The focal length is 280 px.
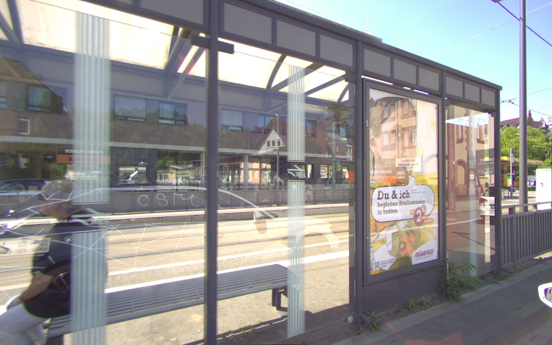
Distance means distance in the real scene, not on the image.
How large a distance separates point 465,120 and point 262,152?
923 inches

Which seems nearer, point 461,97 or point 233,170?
point 461,97

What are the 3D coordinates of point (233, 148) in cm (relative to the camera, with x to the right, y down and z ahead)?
(-378, -212, 2392)

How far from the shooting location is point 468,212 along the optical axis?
3703 mm

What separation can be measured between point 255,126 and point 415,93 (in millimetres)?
22475

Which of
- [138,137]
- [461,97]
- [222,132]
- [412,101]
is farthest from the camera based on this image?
[222,132]

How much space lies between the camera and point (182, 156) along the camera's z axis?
2384 centimetres

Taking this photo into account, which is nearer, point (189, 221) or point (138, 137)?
point (189, 221)

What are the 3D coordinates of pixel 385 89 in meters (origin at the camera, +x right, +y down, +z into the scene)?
(1.12, -0.86, 2.95)

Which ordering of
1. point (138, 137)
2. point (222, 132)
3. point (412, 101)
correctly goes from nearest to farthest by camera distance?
point (412, 101), point (138, 137), point (222, 132)

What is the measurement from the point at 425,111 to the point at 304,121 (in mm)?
1696

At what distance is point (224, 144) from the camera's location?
23511 millimetres

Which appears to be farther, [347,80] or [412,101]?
[412,101]

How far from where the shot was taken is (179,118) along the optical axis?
872 inches

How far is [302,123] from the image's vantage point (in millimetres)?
2303

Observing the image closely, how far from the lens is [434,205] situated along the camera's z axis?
128 inches

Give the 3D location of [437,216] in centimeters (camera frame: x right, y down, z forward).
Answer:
(181, 46, 321)

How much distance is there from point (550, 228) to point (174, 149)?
23.0 metres

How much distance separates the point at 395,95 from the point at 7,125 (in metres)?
3.01

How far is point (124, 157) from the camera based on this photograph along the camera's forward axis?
65.8 ft

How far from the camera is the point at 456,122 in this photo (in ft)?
11.9

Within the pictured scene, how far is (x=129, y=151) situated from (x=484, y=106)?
2096cm

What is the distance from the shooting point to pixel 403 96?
298 cm
